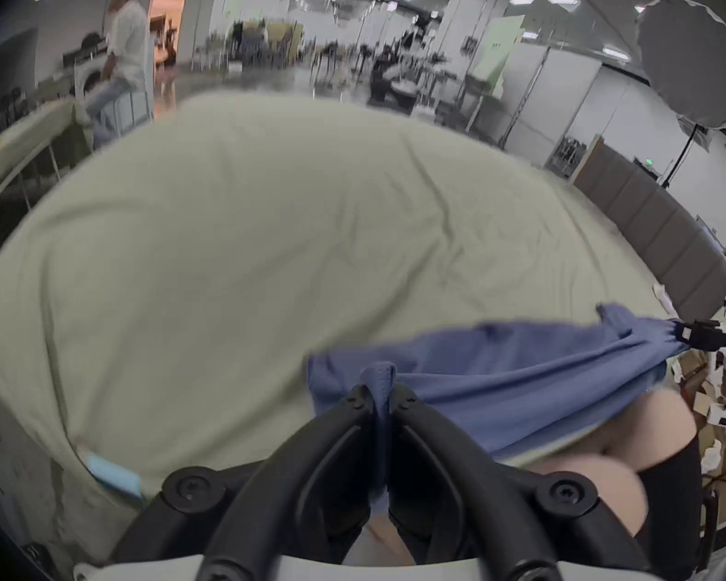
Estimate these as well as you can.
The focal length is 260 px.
Which one is more in the foreground, the point at (530, 333) or the point at (332, 377)? Answer in JSON. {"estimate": "point at (332, 377)"}
Estimate the real-world distance between the point at (530, 333) and the point at (221, 124). I need it in mm. Answer in JSON. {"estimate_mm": 750}
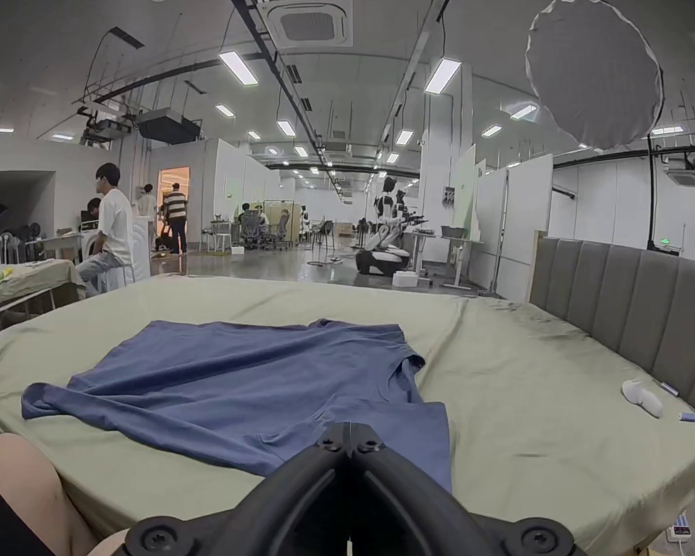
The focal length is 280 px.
Which one is more in the foreground, the point at (313, 292) or the point at (139, 311)? Answer in JSON. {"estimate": "point at (139, 311)"}
Estimate the real-world distance between the point at (328, 68) and the point at (193, 392). I need it in mm. Answer in JSON. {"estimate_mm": 8327}
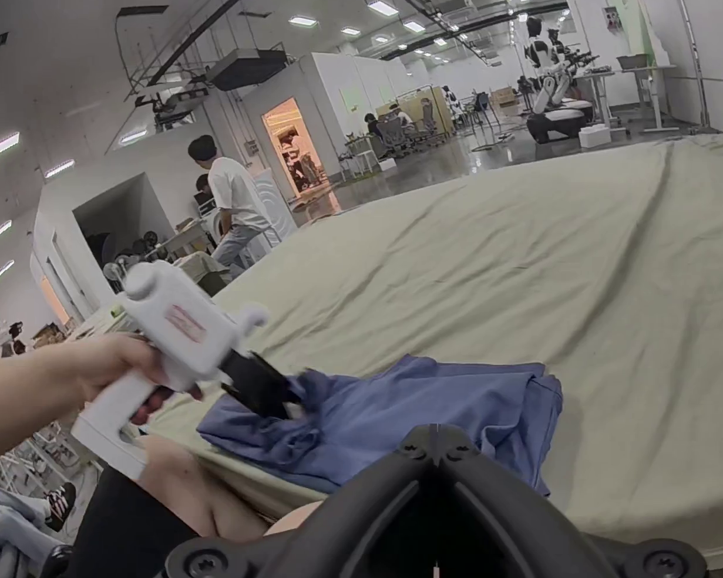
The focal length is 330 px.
Which one is more in the foreground, the point at (599, 153) or the point at (574, 409)? Answer in JSON. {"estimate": "point at (574, 409)"}
Estimate the real-world distance between the point at (339, 58) and the point at (221, 479). I need it in mm. Answer in JSON. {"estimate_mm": 8598}
